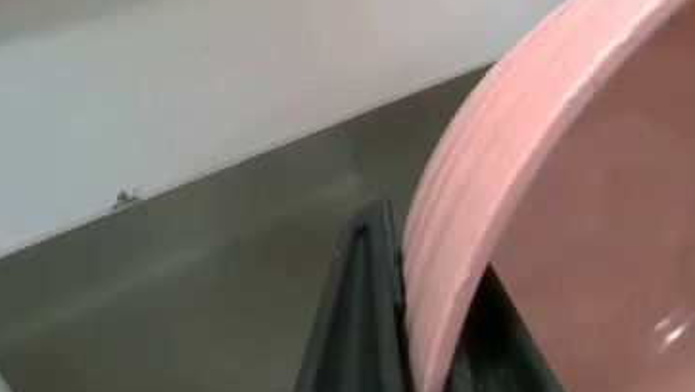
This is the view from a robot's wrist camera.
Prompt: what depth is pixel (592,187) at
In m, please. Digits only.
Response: 0.143

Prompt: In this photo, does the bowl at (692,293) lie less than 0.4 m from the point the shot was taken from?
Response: yes

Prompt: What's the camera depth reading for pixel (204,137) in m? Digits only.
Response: 0.139

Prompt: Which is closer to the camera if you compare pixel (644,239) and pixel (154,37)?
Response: pixel (154,37)

